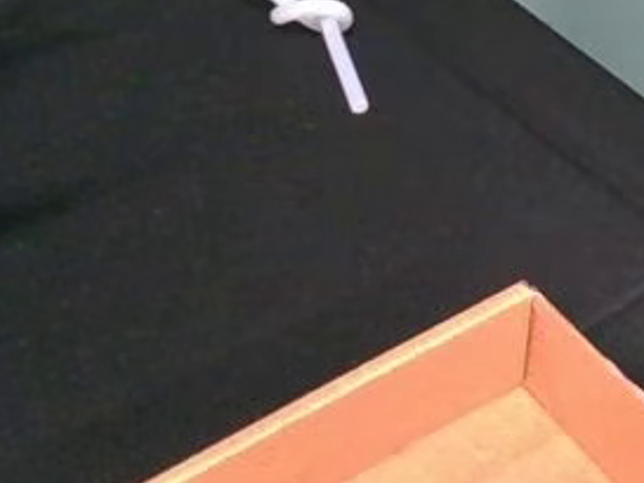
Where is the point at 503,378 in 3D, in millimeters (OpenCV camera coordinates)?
(53, 40, 264)

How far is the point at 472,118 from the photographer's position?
360 mm

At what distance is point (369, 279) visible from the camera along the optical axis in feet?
1.01

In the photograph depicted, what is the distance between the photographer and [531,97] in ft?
1.21

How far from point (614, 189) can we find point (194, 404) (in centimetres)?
16.6

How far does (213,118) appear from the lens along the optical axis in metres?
0.37

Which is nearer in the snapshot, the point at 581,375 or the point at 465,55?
the point at 581,375

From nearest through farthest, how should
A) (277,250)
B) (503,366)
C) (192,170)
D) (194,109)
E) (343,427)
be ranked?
1. (343,427)
2. (503,366)
3. (277,250)
4. (192,170)
5. (194,109)

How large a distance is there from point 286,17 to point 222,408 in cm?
18.3

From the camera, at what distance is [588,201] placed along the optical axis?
0.33 m

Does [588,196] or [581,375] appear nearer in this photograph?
[581,375]

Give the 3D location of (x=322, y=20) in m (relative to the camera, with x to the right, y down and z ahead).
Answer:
(0.001, -0.089, 0.390)

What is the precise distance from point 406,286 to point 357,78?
10.3cm

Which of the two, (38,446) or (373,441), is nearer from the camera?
(373,441)

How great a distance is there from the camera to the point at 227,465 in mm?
219

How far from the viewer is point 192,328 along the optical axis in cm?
29.7

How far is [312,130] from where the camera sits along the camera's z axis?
1.177 feet

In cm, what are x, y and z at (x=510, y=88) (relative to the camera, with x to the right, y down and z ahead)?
(7.6, -6.1, 37.2)

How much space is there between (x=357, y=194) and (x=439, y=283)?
50 mm

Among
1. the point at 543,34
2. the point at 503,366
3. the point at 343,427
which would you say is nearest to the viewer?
the point at 343,427

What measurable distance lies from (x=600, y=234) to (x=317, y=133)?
113 mm

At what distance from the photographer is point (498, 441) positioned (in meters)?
0.26
